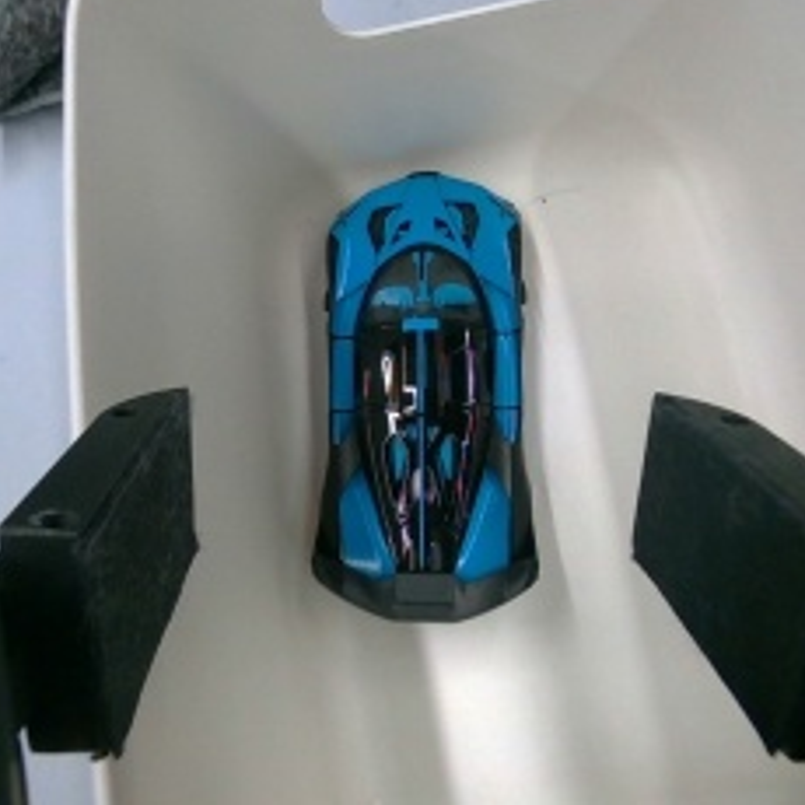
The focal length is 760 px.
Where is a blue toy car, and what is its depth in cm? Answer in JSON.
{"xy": [428, 554], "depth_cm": 23.0}
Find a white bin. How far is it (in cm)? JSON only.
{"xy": [778, 141], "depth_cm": 24.3}
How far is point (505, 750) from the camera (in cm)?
24.7
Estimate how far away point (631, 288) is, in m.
0.275
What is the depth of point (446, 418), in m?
0.238
